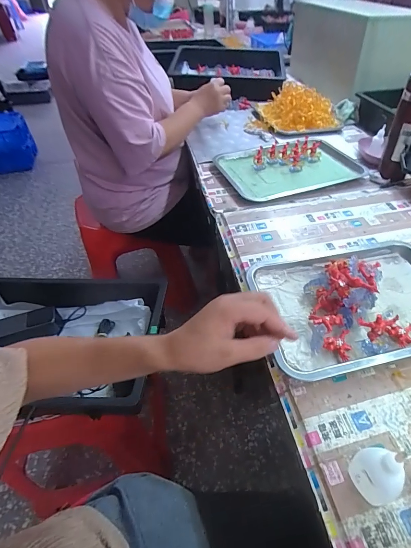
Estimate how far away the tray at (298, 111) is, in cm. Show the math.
Edge pixels: (255, 109), (333, 105)
Physical size ~ 25.9 cm
Apparent size = sqrt((333 - 255)**2 + (109 - 105)**2) = 78 px
Focal length ~ 310 px
Depth = focal length * physical size / apparent size = 310 * 25.9 / 78 = 102.9 cm
